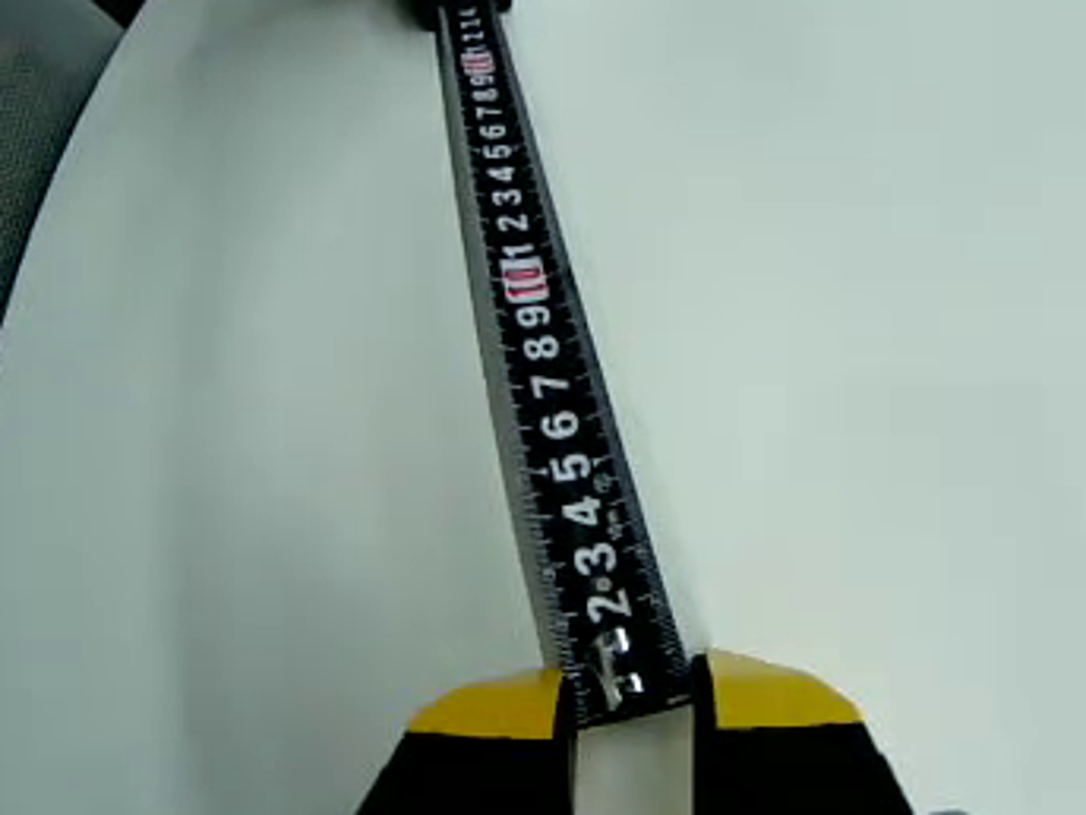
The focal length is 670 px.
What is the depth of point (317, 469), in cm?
15.3
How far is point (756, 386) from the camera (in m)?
0.16
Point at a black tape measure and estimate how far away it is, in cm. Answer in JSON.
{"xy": [582, 541], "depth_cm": 12.6}
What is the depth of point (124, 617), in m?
0.13
